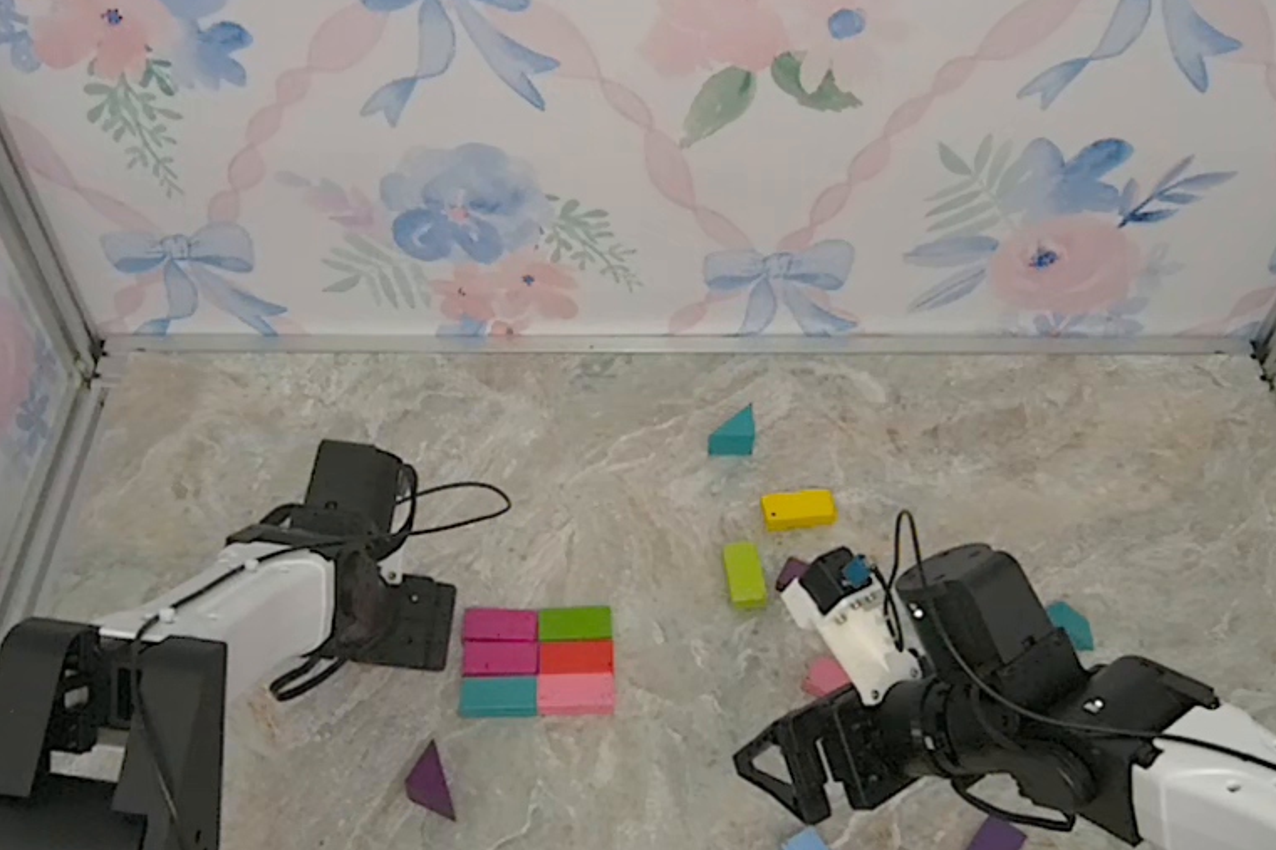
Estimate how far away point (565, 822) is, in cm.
92.8
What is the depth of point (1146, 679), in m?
0.623
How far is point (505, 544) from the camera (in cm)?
108.8
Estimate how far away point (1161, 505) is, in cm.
111.8
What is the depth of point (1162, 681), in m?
0.619
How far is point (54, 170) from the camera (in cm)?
111.5
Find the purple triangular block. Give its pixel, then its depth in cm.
(426, 783), 92.3 cm
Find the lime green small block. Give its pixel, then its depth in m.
(745, 565), 1.063 m
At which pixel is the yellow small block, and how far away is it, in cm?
(783, 513), 109.8 cm
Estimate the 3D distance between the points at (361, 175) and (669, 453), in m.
0.373
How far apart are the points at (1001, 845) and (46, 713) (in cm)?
67.6
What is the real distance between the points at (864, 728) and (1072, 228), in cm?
62.9
